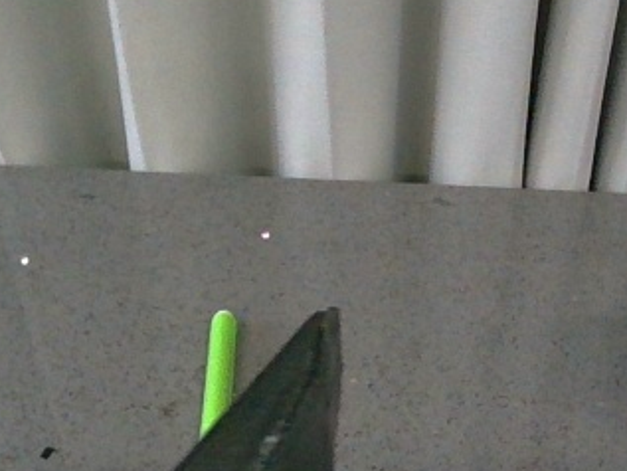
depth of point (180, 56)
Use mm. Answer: About 630 millimetres.
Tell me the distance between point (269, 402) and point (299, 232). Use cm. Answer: About 52.4 centimetres.
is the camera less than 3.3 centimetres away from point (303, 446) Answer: No.
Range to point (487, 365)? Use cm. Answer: About 48.4 centimetres.
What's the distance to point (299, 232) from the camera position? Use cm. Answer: About 60.6 centimetres.
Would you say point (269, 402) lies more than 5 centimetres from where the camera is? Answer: Yes.
